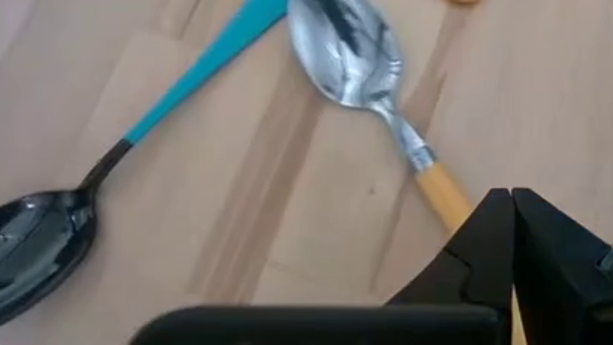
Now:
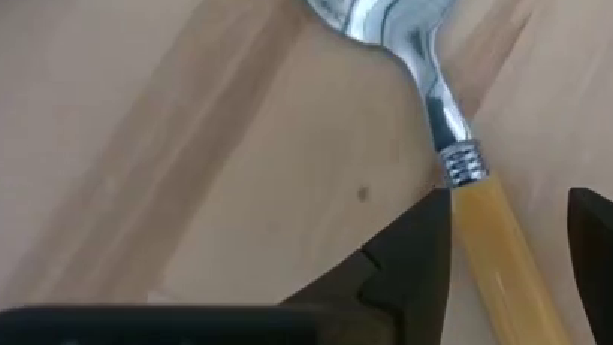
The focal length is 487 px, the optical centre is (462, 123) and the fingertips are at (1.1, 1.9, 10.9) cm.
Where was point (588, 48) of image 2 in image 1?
[486, 85]
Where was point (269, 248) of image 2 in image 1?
[325, 230]
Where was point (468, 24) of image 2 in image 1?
[412, 85]
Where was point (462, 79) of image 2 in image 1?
[414, 116]
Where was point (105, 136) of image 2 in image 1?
[229, 185]
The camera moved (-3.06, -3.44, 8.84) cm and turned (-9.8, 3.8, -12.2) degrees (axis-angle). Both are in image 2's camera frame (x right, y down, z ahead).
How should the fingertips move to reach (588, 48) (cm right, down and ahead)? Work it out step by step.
Match in image 1: (486, 85)
Lens distortion: small
With the camera's turn undone = (486, 85) rotated by (9.8, -3.8, 12.2) degrees = (471, 3)
Shift in x = 471 − 588 = -117 px
Pixels from centre = 471 − 462 = 9 px
Depth = (focal length × move right − pixels from centre × move ahead) / shift = (487 × (-3.06) − 9 × 8.84) / (-117) = (-1490.22 − 79.56) / (-117) = -1569.78 / (-117) = 13.4 cm
Right of the camera = (x − centre x) × depth / focal length = (588 − 462) × 13.4 / 487 = 3.5 cm
Down from the camera = (y − centre y) × depth / focal length = (48 − 123) × 13.4 / 487 = -2.1 cm
From the fingertips = (right, down, depth) − fingertips = (3.5, -2.1, 13.4) − (1.1, 1.9, 10.9) = (2.4, -4.0, 2.5) cm
Would closing now pinch that exact spot? no
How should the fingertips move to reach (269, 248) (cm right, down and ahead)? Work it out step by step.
Match in image 1: (325, 230)
Lens distortion: small
With the camera's turn undone = (325, 230) rotated by (9.8, -3.8, 12.2) degrees = (281, 112)
Shift in y = 112 − 248 = -136 px
Pixels from centre = 112 − 123 = -11 px
Depth = (focal length × move down − pixels from centre × move ahead) / shift = (487 × (-3.44) − (-11) × 8.84) / (-136) = (-1675.28 − (-97.24)) / (-136) = -1578.04 / (-136) = 11.6 cm
Right of the camera = (x − centre x) × depth / focal length = (269 − 462) × 11.6 / 487 = -4.6 cm
Down from the camera = (y − centre y) × depth / focal length = (248 − 123) × 11.6 / 487 = 3.0 cm
From the fingertips = (right, down, depth) − fingertips = (-4.6, 3.0, 11.6) − (1.1, 1.9, 10.9) = (-5.7, 1.1, 0.7) cm
Would closing now pinch that exact spot? no
